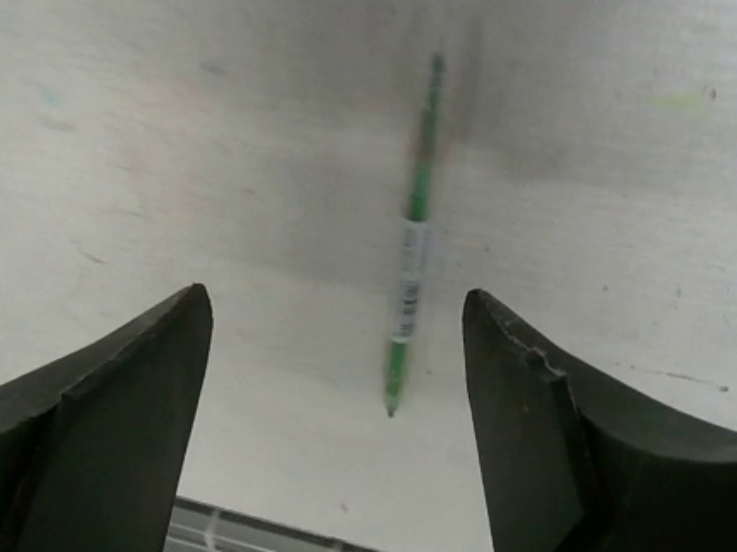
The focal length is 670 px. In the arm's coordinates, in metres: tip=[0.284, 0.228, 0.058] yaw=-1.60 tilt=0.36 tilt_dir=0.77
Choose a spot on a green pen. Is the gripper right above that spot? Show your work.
Green pen: at (411, 240)
Where the gripper would land: (385, 192)
Gap right in the image ≈ 0.007 m
Gap up in the image ≈ -0.015 m
Image right, in the arm's axes = (cos(yaw), sin(yaw)) = (cos(-1.60), sin(-1.60)) = (-0.029, -1.000)
Image up, in the arm's axes = (-sin(yaw), cos(yaw)) = (1.000, -0.029)
Move = gap right × image right + gap up × image up = 0.007 × (-0.029, -1.000) + (-0.015) × (1.000, -0.029) = (-0.015, -0.007) m
Goal = tip + move = (0.284, 0.228) + (-0.015, -0.007) = (0.269, 0.221) m
Length of the move = √((-0.015)² + (-0.007)²) = 0.017 m
Lined up (within 0.02 m)? 0.017 < 0.02, so yes
